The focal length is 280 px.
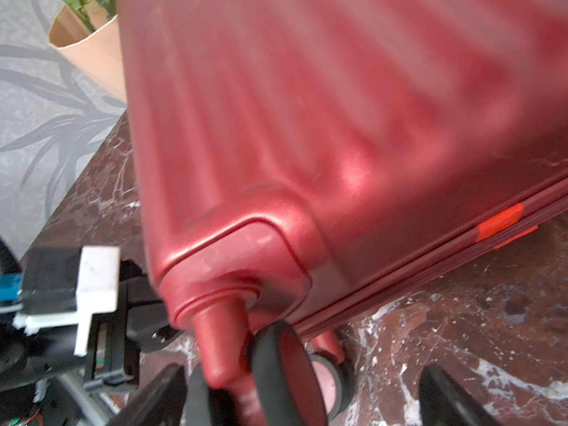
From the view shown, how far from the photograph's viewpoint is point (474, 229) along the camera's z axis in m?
0.162

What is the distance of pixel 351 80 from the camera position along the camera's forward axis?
0.123m

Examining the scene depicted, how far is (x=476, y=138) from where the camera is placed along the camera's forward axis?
10.6cm

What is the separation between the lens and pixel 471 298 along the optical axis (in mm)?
284

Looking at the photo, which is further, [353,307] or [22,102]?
[22,102]

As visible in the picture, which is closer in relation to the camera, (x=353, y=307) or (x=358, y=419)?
(x=353, y=307)

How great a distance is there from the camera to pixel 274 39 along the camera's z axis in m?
0.151

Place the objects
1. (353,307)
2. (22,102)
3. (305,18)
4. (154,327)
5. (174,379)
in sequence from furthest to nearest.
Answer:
(22,102), (154,327), (353,307), (305,18), (174,379)

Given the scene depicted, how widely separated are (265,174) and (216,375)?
8.0 cm

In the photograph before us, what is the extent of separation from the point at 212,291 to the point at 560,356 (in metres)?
0.319

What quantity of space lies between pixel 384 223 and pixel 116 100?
2.592ft

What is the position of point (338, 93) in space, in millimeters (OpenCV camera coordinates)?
(24, -48, 123)

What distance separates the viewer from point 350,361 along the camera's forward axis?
0.998 ft

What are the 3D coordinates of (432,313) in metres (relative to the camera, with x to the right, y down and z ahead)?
(0.159, 0.100, 0.292)

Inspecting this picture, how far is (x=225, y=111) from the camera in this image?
145 millimetres

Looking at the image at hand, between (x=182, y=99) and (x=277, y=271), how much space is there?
105 mm

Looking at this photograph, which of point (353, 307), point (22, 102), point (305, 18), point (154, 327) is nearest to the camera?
point (305, 18)

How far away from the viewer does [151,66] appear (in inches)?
7.44

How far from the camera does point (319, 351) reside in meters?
0.296

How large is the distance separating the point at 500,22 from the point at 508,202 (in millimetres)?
87

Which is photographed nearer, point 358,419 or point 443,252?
point 443,252

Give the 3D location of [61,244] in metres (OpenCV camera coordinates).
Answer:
(-0.421, 0.057, 0.566)
